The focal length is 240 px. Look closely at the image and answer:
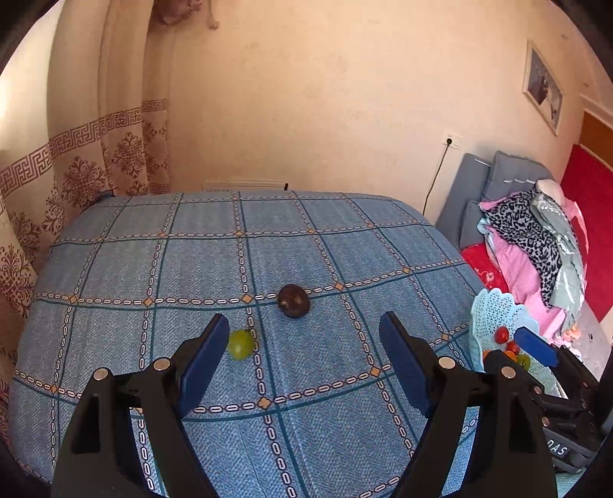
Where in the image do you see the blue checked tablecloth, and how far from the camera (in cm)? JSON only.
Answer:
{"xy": [215, 261], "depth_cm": 31.7}

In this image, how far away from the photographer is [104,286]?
229mm

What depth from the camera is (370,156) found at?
1.137m

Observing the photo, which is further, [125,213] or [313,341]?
[125,213]

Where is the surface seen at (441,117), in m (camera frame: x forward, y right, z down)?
(1.027, 0.793, -0.784)

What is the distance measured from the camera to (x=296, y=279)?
1.055 ft

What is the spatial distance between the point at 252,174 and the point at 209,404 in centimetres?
105.2

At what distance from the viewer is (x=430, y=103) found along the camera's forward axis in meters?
0.967

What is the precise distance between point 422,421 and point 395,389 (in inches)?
2.12

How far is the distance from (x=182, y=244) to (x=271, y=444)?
0.954ft

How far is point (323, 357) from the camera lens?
24.1 centimetres

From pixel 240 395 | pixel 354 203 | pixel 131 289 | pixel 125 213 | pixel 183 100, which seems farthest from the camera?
pixel 183 100

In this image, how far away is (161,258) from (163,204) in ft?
0.581

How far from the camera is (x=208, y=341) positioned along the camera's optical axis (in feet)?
0.292

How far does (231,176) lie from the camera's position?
1055mm

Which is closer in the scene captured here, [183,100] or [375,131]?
[183,100]

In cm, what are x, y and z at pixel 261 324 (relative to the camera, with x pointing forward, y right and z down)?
(26.1, -4.9, 8.3)

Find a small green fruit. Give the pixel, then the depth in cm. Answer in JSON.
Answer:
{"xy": [241, 344], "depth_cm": 21.5}

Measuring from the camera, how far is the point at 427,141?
3.678ft

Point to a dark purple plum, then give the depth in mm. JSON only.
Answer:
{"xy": [294, 301], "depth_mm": 269}
